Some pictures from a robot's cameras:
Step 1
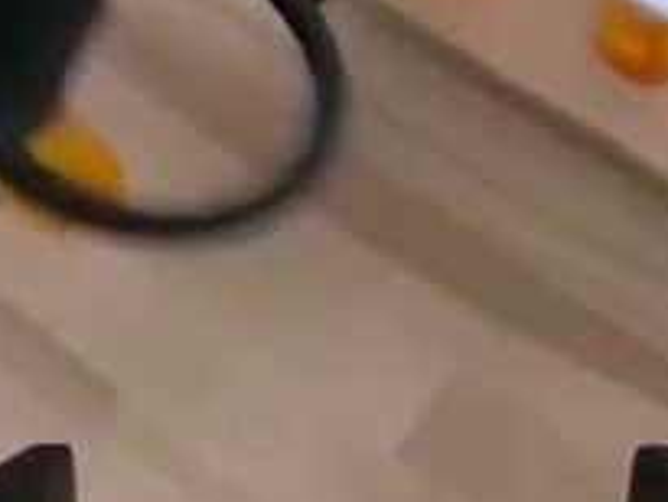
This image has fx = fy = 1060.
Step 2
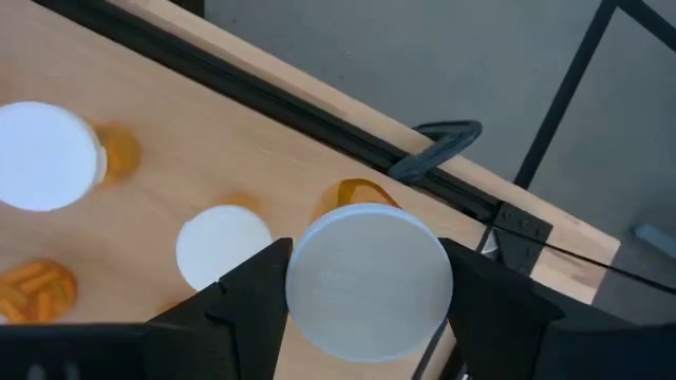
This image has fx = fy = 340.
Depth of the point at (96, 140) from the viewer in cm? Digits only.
15.1
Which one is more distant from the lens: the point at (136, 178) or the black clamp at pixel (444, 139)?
black clamp at pixel (444, 139)
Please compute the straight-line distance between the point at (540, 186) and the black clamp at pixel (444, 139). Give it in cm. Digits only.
126.6
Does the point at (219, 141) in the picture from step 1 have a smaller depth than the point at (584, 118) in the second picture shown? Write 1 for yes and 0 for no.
1
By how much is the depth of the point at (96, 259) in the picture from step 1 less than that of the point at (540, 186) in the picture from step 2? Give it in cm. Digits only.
86.5
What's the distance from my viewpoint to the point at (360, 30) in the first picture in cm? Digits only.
46.0
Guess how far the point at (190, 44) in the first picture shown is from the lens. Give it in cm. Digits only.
46.9
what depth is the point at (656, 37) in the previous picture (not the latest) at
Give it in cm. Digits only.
36.3
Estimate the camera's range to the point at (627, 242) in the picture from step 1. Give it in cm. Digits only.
42.7
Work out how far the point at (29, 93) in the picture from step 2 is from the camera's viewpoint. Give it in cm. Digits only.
19.7
